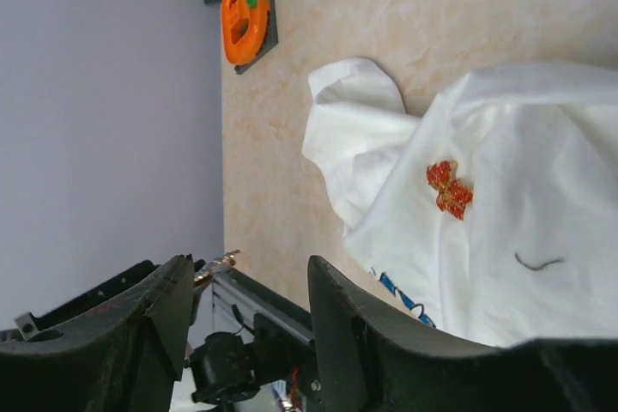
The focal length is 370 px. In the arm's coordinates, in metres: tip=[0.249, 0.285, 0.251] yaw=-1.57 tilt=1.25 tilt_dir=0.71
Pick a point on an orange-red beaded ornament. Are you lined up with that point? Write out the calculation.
Orange-red beaded ornament: at (451, 188)
Where the gripper would land if it went straight down: (485, 236)
Offset right in the picture ≈ -0.038 m
Offset up in the picture ≈ 0.028 m
Picture right, in the arm's axes = (cos(yaw), sin(yaw)) = (cos(-1.57), sin(-1.57)) = (0.001, -1.000)
Picture up, in the arm's axes = (-sin(yaw), cos(yaw)) = (1.000, 0.001)
Move = offset right × picture right + offset up × picture up = -0.038 × (0.001, -1.000) + 0.028 × (1.000, 0.001) = (0.028, 0.038) m
New position = tip + move = (0.249, 0.285) + (0.028, 0.038) = (0.277, 0.323) m
Distance to move = √(0.028² + 0.038²) = 0.047 m
Lined up (within 0.02 m)? 0.047 ≥ 0.02, so no
